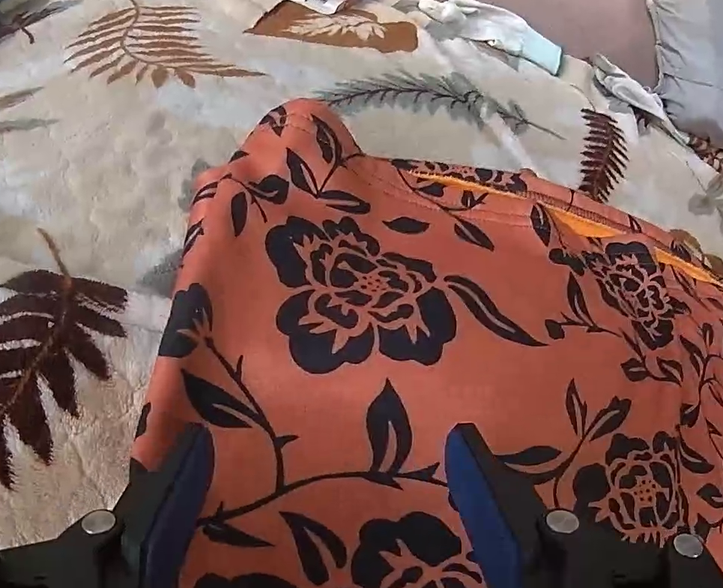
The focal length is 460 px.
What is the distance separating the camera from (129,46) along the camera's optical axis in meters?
0.28

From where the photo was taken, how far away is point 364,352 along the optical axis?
0.16 m

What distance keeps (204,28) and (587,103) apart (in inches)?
15.78

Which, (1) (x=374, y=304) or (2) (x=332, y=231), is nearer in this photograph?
(1) (x=374, y=304)

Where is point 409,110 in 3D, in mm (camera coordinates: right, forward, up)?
(37, 319, 134)

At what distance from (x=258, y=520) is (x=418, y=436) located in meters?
0.06

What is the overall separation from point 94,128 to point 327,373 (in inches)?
8.09

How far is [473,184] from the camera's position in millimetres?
254

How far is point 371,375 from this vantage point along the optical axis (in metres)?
0.16

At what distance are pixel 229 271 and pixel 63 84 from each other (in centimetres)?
22.6

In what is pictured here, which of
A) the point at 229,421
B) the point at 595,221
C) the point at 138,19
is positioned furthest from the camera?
the point at 138,19

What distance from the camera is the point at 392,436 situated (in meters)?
0.15

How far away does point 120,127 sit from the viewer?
23.2 centimetres

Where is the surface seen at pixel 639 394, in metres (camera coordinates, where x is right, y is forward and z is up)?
(0.132, 0.186, -0.046)

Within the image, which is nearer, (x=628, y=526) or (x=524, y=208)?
(x=628, y=526)

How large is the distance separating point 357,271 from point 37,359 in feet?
0.44

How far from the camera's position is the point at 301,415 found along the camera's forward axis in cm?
14.4

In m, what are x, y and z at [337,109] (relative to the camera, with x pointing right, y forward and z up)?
(-0.015, 0.296, 0.125)

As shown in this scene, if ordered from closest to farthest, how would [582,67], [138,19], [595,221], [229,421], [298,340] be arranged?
1. [229,421]
2. [298,340]
3. [595,221]
4. [138,19]
5. [582,67]

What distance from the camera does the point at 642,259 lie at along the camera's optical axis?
9.87 inches

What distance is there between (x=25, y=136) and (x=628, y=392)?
13.85 inches

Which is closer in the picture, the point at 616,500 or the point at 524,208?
the point at 616,500

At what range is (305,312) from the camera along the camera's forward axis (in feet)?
0.53
